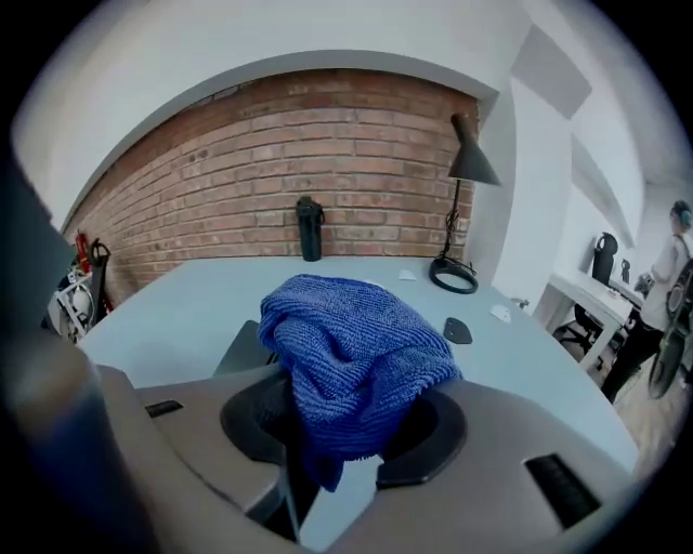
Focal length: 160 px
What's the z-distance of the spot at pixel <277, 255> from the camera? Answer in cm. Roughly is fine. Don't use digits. sixty-two centimetres
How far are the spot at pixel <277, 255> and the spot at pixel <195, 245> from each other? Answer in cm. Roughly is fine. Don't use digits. forty-three centimetres
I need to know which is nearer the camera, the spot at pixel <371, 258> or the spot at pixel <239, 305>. the spot at pixel <239, 305>
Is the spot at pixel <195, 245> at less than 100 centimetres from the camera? yes
